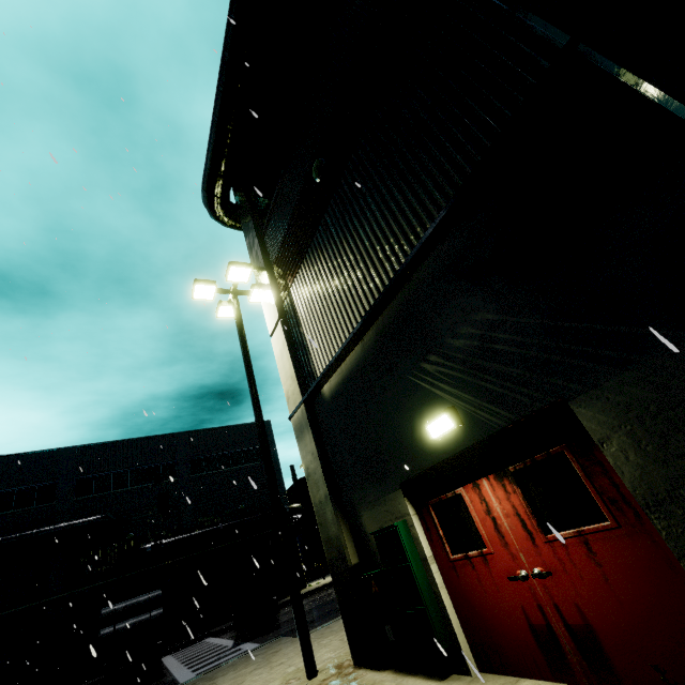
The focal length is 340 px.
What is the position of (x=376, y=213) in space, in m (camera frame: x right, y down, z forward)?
(0.58, -2.23, 5.92)

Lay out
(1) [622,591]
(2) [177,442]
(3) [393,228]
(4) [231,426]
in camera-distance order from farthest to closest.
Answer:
(4) [231,426] > (2) [177,442] > (3) [393,228] > (1) [622,591]

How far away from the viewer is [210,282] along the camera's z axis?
10.6 meters

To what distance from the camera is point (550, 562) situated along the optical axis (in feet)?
11.8

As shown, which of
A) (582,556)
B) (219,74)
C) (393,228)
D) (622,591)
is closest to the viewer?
(622,591)

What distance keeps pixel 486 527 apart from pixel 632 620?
146cm

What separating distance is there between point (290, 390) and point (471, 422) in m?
5.23

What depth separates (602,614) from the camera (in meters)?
3.22

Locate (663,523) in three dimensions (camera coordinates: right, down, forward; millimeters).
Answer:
(2579, 1460, 2756)

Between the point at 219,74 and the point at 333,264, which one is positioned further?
the point at 219,74

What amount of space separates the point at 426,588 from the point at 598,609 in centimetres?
226

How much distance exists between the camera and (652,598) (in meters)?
2.90

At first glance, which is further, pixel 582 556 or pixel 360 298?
pixel 360 298

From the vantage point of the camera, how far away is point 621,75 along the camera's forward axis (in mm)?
2820

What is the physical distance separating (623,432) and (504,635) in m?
2.95

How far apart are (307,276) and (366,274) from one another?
2428 mm

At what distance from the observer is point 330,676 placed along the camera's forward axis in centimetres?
618

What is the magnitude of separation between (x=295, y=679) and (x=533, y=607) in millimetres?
5668

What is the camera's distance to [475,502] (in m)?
4.39

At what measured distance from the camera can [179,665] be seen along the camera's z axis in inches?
619

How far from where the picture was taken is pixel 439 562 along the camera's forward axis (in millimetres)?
4918

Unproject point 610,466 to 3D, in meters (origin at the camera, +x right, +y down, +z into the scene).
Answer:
(2.47, 1.14, 3.15)
